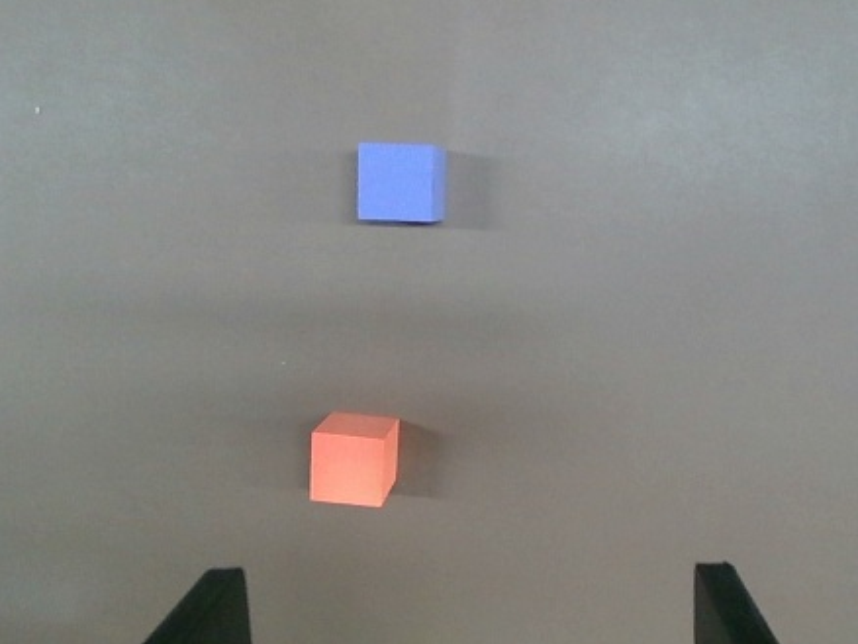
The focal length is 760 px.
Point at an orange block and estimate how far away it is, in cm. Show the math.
Pixel: (353, 466)
Edge pixels: (349, 504), (358, 414)
Apparent size = √((358 − 349)² + (504 − 414)²) = 90 px
Actual size ≈ 7.8 cm
Distance = focal length × actual size / apparent size = 760 × 7.8 / 90 = 65.9 cm
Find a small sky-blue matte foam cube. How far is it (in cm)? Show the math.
Pixel: (402, 177)
Edge pixels: (401, 143), (401, 222)
Apparent size = 222 − 143 = 79 px
Actual size ≈ 6.1 cm
Distance = focal length × actual size / apparent size = 760 × 6.1 / 79 = 58.7 cm
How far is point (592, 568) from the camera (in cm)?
69.5
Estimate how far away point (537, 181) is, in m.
0.645
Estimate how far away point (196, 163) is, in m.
0.665
